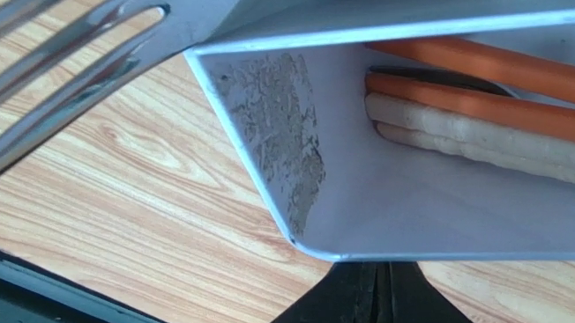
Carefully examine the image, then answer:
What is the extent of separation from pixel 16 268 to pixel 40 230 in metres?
0.028

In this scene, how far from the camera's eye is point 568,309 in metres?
0.177

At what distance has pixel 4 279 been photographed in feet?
0.868

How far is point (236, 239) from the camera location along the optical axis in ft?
0.700

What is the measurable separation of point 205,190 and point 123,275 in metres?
0.059

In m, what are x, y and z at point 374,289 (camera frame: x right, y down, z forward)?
(0.016, 0.024, 0.103)

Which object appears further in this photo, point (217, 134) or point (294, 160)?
point (217, 134)

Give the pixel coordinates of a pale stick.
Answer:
(488, 140)

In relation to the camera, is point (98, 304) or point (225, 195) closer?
point (225, 195)

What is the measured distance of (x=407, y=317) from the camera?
3.41 inches

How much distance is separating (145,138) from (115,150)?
14 millimetres

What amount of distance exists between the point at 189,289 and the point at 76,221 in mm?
51

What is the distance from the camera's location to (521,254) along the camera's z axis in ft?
0.337

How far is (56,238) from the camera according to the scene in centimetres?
24.4

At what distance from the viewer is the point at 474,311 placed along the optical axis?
0.190 meters

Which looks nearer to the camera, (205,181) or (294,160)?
(294,160)

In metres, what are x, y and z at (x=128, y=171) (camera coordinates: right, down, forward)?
(-0.056, 0.004, 0.219)

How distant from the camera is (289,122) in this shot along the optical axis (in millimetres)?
117
